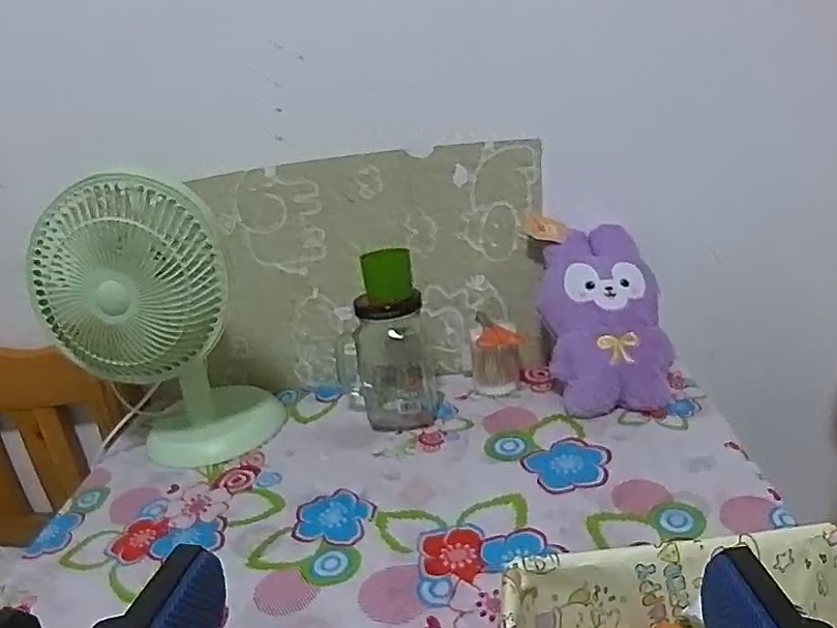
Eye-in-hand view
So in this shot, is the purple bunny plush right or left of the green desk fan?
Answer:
Right
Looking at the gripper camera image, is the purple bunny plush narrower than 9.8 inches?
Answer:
Yep
